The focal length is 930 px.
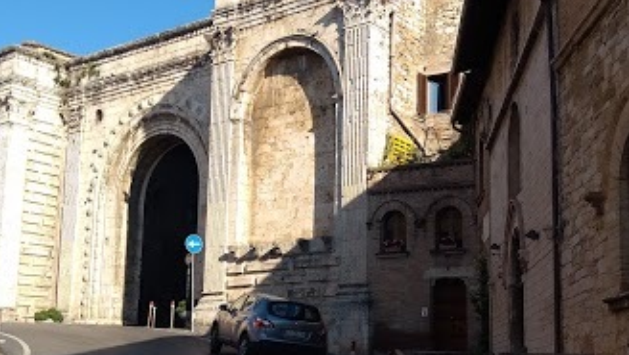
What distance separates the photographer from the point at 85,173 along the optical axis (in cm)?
4200

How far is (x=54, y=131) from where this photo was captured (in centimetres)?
4387

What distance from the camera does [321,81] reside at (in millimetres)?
33115

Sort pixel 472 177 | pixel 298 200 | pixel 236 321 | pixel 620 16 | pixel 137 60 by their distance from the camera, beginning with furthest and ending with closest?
pixel 137 60
pixel 298 200
pixel 472 177
pixel 236 321
pixel 620 16

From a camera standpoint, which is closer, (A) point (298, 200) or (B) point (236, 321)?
(B) point (236, 321)

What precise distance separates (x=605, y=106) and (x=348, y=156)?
20868 millimetres

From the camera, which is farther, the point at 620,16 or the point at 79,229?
the point at 79,229

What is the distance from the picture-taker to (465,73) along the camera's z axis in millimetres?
22240

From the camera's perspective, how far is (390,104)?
31.1 m

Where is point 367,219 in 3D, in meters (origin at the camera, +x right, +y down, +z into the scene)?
(1.66, 1.33, 29.12)

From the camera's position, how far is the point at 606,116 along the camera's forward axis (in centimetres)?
946

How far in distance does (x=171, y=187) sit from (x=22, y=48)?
30.0 ft

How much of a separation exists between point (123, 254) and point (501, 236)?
85.7ft

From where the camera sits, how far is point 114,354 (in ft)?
73.5

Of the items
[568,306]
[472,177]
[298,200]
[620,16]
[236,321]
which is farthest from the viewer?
[298,200]

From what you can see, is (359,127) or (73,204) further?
(73,204)

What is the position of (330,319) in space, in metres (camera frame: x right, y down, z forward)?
(0.52, 4.49, 29.23)

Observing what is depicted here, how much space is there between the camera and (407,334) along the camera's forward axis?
27793mm

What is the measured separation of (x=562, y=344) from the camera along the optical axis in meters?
11.2

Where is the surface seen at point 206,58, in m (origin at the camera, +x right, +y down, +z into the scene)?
(-4.35, -4.78, 37.94)

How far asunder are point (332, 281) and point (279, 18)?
10.0 meters

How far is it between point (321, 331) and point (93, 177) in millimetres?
22967

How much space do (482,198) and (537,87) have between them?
9.98 meters
